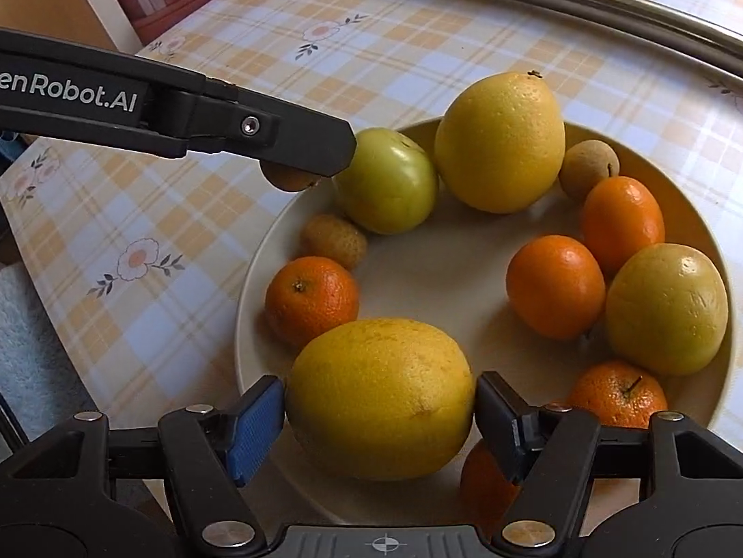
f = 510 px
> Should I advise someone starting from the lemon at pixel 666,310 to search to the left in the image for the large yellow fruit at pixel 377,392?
yes
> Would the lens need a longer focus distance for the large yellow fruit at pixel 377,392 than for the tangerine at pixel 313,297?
no
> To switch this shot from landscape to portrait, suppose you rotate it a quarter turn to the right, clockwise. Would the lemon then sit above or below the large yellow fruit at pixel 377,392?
below
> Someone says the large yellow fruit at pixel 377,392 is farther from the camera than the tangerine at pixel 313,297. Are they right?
no
